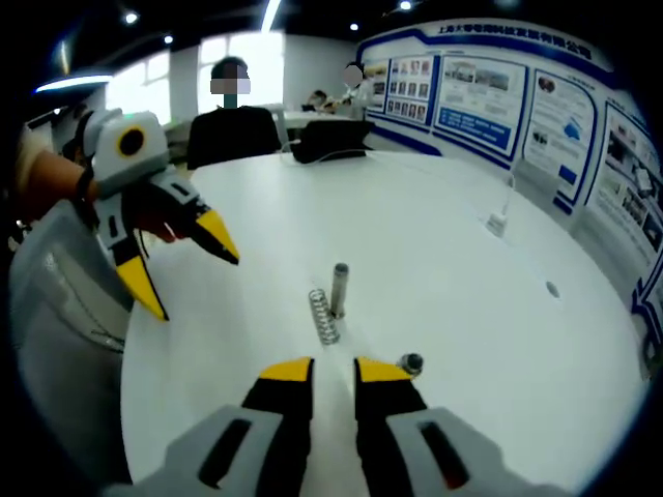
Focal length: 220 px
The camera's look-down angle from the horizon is 39 degrees.
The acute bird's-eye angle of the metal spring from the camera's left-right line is 74 degrees.
